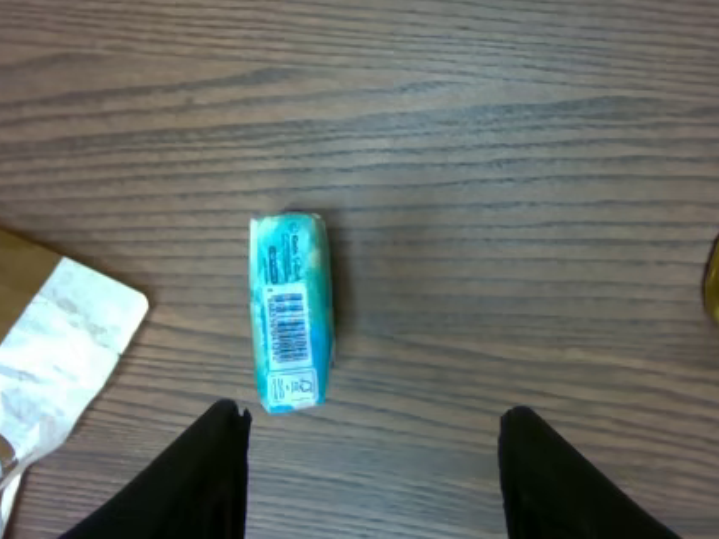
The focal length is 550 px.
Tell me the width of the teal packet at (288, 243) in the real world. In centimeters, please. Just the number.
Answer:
3.0
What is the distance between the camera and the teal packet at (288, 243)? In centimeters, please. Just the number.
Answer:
21.0
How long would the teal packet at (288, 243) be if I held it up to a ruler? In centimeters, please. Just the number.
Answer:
7.4
